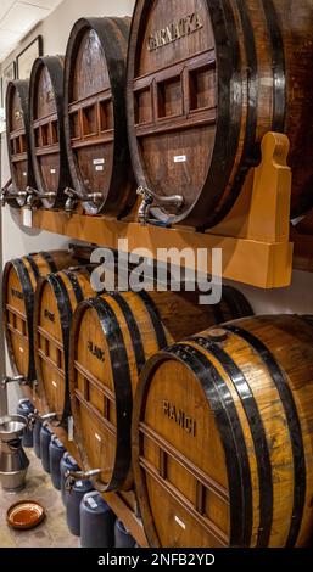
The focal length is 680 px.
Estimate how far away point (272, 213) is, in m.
1.884
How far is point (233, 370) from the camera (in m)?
2.104
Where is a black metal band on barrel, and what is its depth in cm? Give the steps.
Location: (291, 430)
Opposite edges: (250, 332), (294, 544)
Span in the image = √((294 − 250)² + (544 − 332)²) = 217 px
True span ≈ 65.2 cm
Depth = focal length × true span / span in the image = 680 × 65.2 / 217 = 204.3 cm
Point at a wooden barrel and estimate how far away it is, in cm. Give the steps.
Location: (121, 366)
Opposite edges: (82, 456), (162, 293)
Span in the image = √((162 − 82)² + (456 − 293)²) = 182 px
True span ≈ 76.1 cm
Depth = focal length × true span / span in the image = 680 × 76.1 / 182 = 284.3 cm
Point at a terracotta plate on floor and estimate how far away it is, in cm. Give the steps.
Location: (24, 515)
Opposite edges: (6, 519), (44, 511)
Span in the image = √((44 − 6)² + (519 − 511)²) = 39 px
True span ≈ 24.7 cm
Depth = focal length × true span / span in the image = 680 × 24.7 / 39 = 430.7 cm
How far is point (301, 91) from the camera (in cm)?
192.1
